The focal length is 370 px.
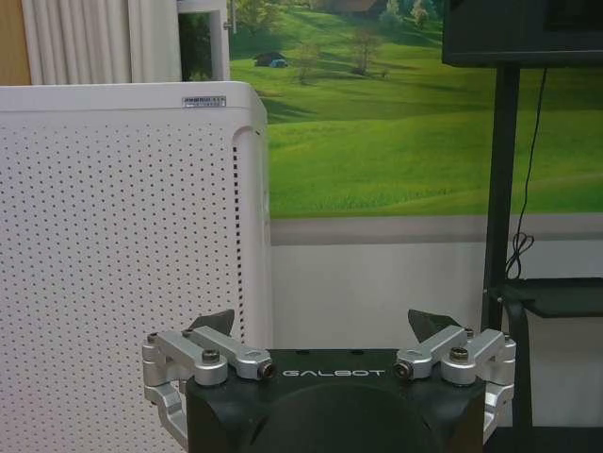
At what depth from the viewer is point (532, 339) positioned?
3.835ft

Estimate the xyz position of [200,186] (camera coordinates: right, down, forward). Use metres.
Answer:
(-0.167, -0.075, 0.605)

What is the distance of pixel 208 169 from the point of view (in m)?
0.60

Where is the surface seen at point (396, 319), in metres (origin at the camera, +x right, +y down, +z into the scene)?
(0.296, 0.276, 1.176)

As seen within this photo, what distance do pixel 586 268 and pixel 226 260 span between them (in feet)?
3.67

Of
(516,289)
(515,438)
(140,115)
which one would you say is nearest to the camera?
(140,115)

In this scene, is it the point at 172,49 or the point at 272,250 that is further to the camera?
the point at 272,250

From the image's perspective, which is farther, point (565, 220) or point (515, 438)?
point (565, 220)

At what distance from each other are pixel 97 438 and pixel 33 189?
463 millimetres

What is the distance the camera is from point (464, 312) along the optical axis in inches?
45.89

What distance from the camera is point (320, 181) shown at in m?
1.11

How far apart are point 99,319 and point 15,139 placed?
1.070ft

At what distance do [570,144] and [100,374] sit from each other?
51.71 inches

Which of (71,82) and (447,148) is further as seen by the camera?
(447,148)

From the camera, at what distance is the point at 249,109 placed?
60.0cm

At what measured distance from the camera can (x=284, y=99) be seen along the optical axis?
107.6cm

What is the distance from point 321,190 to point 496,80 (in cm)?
58.3

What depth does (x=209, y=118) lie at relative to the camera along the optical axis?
58.8 centimetres

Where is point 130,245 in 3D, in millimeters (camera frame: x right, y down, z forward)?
(-290, 23, 622)

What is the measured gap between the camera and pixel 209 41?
1.05m

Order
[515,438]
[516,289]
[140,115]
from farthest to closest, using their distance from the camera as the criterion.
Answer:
[516,289] → [515,438] → [140,115]

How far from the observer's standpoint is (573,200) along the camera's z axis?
109.4cm

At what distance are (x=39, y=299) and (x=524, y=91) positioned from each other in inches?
50.15
